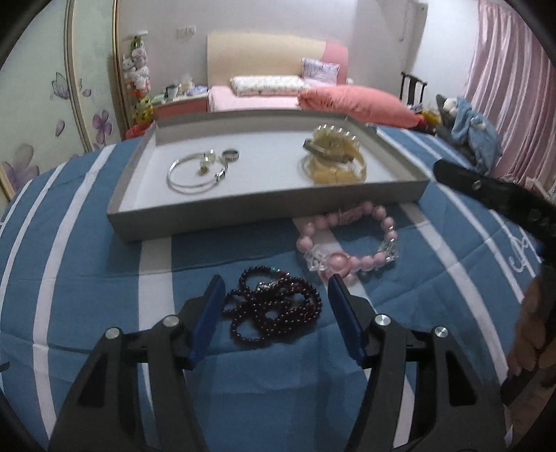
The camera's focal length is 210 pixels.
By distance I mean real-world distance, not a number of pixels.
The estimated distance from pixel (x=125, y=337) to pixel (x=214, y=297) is 4.8 cm.
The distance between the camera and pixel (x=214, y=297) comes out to 9.7 cm.
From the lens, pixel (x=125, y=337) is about 6.1 cm away.
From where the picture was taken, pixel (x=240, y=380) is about 9.8 cm away.
